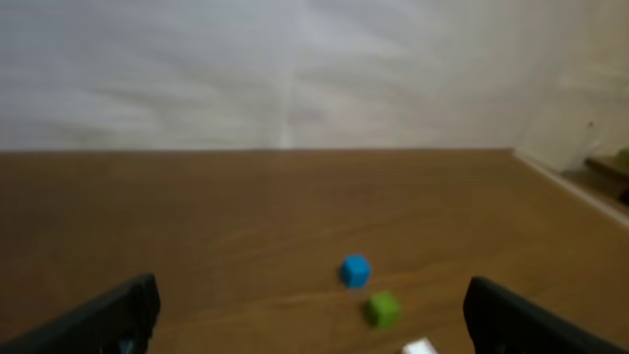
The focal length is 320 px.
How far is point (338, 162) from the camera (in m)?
0.703
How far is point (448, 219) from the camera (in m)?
0.578
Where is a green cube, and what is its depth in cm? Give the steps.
Position in the image: (383, 306)
Edges: (374, 294), (391, 327)
Size in pixels = √((391 − 374)² + (327 − 294)²) = 37 px
True size ≈ 3.9 cm
Depth = focal length × true size / size in pixels = 320 × 3.9 / 37 = 33.7 cm
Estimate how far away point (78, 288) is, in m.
0.326
